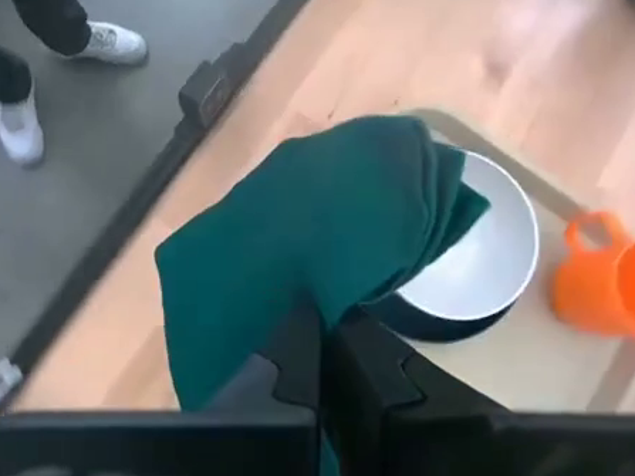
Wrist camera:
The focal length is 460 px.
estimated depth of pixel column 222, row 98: 46.4 centimeters
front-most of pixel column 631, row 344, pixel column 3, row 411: pixel column 3, row 411
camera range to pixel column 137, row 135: 122.5 centimeters
